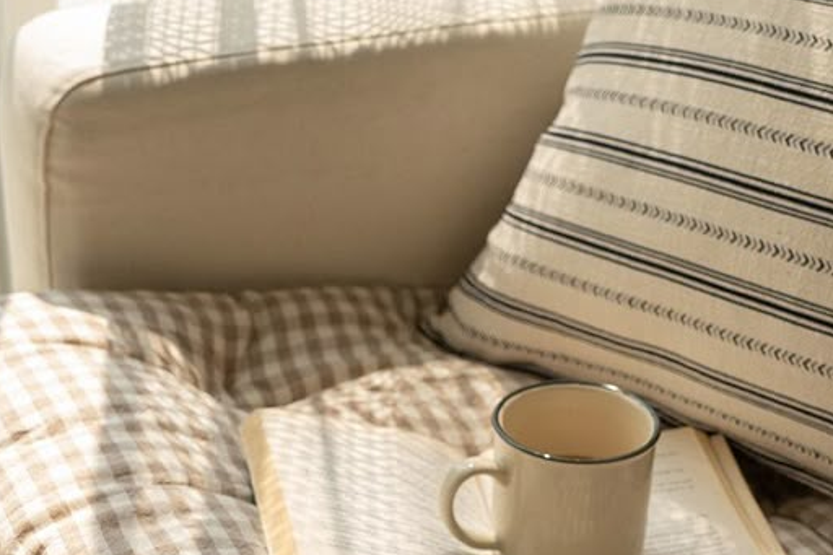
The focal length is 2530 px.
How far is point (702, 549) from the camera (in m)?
1.22
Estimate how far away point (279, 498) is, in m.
1.20
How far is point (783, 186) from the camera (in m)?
1.22
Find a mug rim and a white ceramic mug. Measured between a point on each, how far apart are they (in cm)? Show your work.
Mug rim: pixel (578, 456), depth: about 121.4 cm
White ceramic mug: pixel (565, 485), depth: about 115.3 cm
Gap across the image: about 1.8 cm
Depth gap = 121.4 - 115.3 = 6.1 cm
Straight-line distance = sqrt(gap across the image^2 + depth gap^2) = sqrt(1.8^2 + 6.1^2) = 6.4 cm
